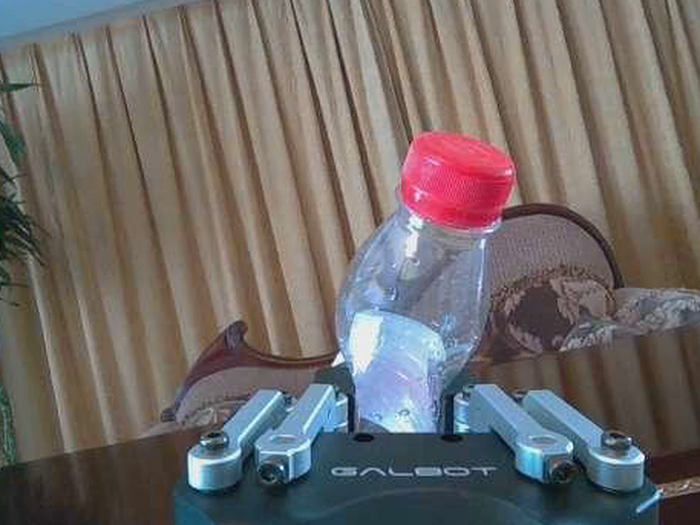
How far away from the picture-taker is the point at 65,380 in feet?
9.225

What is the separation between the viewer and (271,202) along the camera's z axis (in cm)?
271.0

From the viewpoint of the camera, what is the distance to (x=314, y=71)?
105.06 inches

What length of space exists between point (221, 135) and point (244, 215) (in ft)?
1.255

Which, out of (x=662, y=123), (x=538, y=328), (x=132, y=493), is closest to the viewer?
(x=132, y=493)

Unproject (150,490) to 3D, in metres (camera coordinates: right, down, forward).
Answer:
(-0.243, 0.279, 0.746)

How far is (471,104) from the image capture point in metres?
2.659

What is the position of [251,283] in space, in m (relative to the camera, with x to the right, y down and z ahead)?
(-0.443, 0.096, 2.749)

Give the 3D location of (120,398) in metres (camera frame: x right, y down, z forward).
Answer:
(-1.058, 0.628, 2.805)

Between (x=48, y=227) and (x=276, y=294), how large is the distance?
1.124m

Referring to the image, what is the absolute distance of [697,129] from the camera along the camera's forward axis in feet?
8.427

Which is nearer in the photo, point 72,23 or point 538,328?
point 538,328

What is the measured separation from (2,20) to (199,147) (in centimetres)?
92.3

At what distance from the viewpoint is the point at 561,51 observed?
8.484 ft

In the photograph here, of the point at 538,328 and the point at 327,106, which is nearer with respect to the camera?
the point at 538,328

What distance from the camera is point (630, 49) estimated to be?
2.579 meters

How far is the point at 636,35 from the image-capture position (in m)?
2.552

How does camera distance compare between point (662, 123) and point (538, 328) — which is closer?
point (538, 328)

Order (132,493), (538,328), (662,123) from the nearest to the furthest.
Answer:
(132,493)
(538,328)
(662,123)

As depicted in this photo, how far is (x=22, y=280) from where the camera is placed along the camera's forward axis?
2.823m

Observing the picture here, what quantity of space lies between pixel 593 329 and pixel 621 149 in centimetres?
142.4

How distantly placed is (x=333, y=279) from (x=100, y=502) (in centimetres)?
193.2

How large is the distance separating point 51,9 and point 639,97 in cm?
252.1
